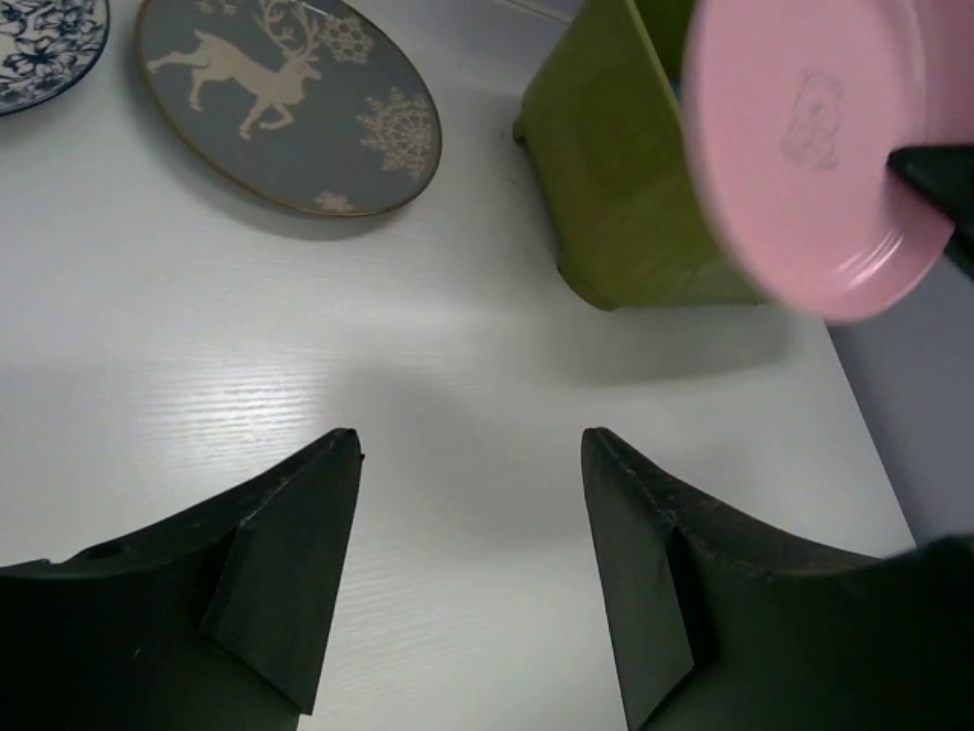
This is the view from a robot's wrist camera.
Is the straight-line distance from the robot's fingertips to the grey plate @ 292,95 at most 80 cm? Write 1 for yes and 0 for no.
1
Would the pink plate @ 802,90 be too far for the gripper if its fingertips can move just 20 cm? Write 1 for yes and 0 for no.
1
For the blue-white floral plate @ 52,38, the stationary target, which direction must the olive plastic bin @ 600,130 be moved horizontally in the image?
left
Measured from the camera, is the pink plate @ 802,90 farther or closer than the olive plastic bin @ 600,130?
closer
